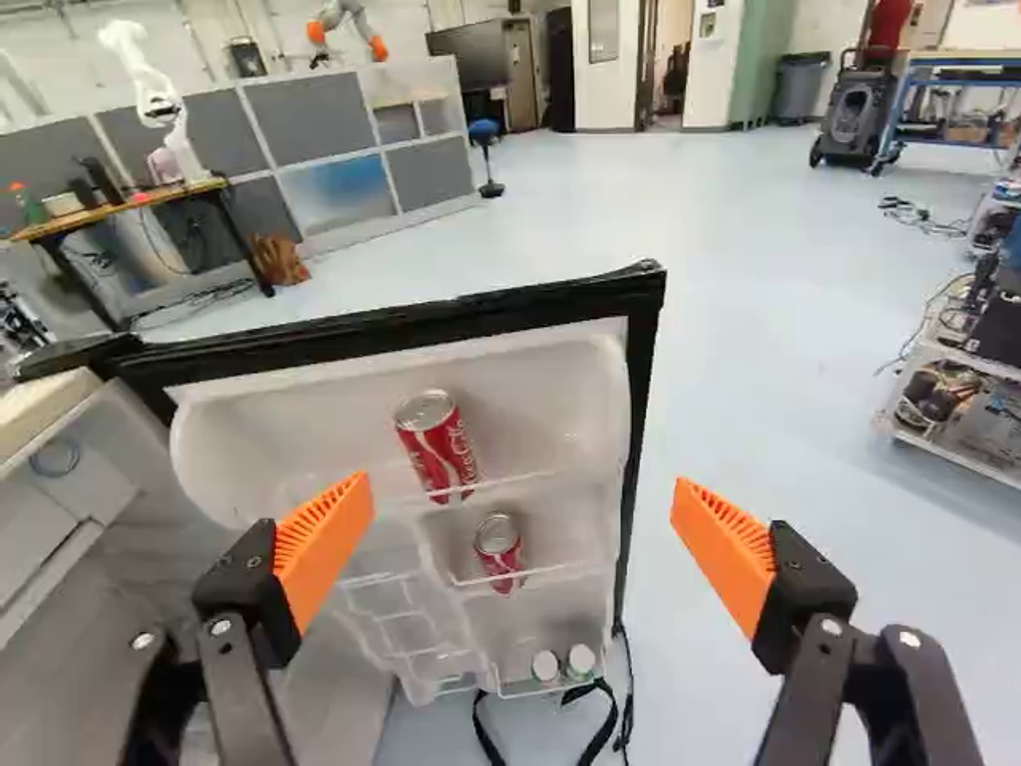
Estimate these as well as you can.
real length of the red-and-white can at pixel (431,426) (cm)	9
